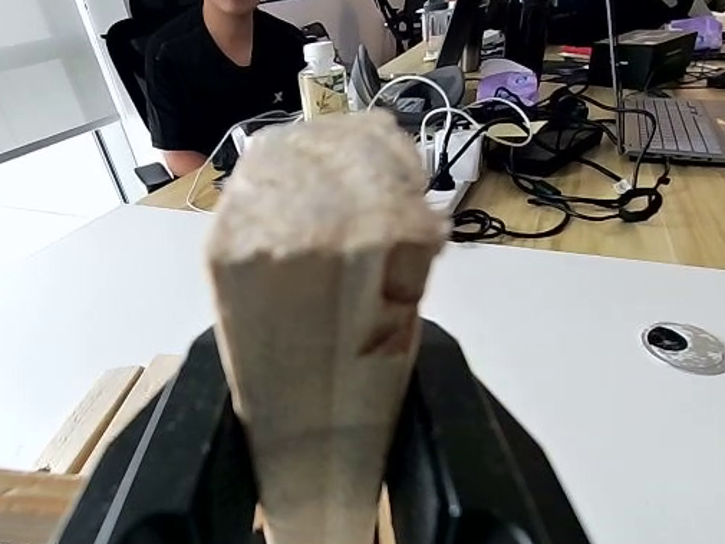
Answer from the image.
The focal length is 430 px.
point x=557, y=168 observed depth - 0.699 m
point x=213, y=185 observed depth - 0.753 m
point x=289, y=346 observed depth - 0.058 m
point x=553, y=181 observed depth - 0.666 m
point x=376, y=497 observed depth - 0.076 m
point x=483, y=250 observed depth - 0.503 m
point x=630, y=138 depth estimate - 0.752 m
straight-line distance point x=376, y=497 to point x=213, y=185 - 0.752 m
